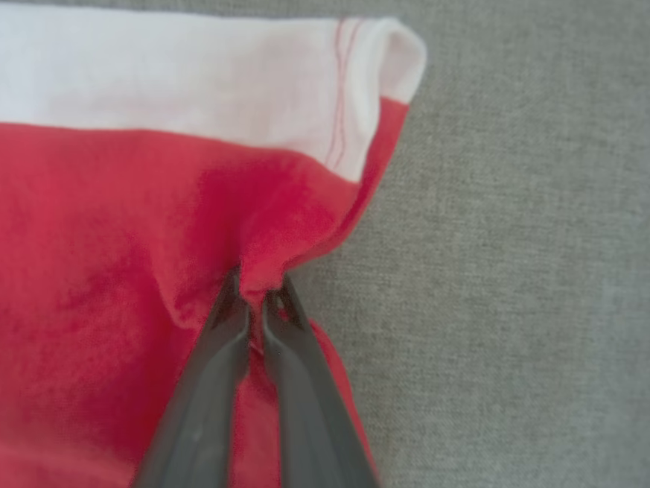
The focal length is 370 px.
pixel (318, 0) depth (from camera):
0.10 m
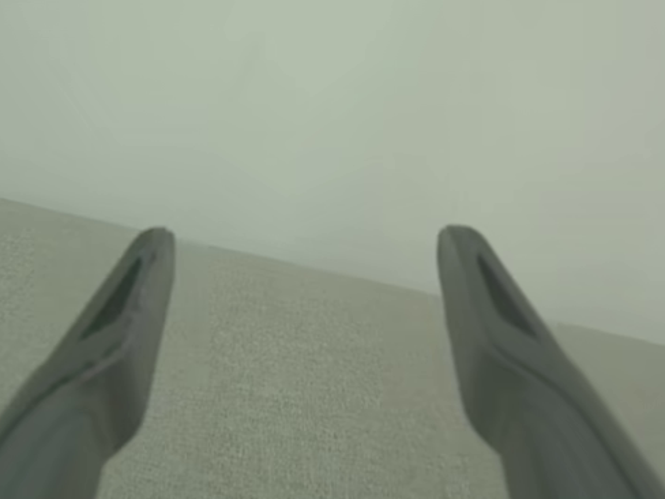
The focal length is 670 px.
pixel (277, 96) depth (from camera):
0.64 m
